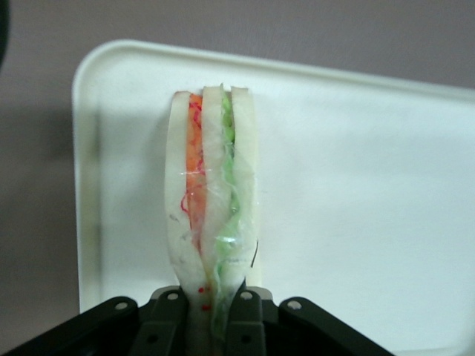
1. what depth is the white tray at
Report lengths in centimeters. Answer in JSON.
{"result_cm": 24.1}
